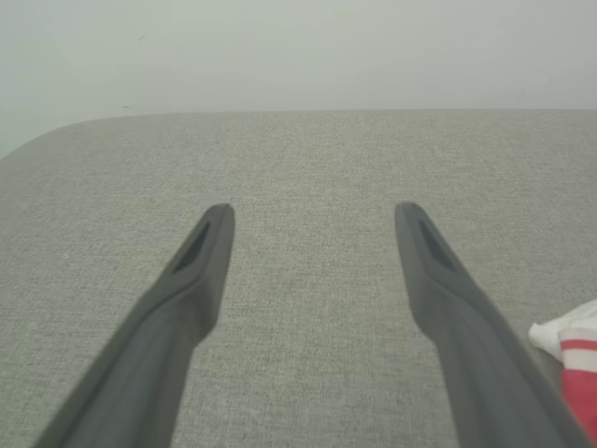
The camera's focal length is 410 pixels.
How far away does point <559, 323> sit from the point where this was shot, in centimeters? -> 18.7 cm
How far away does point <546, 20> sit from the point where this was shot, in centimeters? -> 52.3 cm
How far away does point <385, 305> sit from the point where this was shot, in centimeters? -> 22.5 cm
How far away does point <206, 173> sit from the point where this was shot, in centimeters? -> 35.0 cm
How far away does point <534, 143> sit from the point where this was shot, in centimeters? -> 34.3 cm
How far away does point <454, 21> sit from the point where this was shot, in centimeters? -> 54.3 cm
